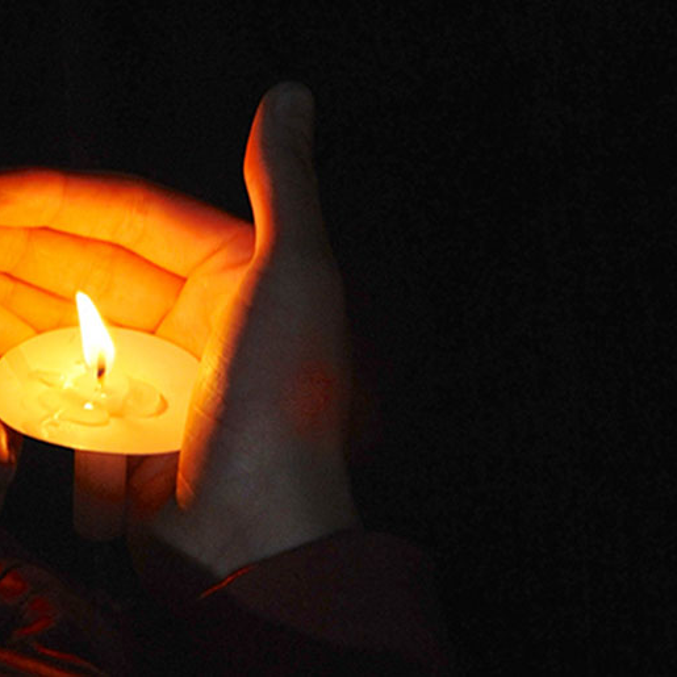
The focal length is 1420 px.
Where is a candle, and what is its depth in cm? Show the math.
Pixel: (95, 405)
Edge pixels: (61, 329), (121, 529)
Span in the image = √((121 − 61)² + (529 − 329)²) = 209 px
True span ≈ 6.5 cm
Distance from the camera = focal length × true span / span in the image = 1420 × 6.5 / 209 = 44.2 cm
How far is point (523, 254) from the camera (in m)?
0.483
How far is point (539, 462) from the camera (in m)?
0.494
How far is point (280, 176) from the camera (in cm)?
44.0
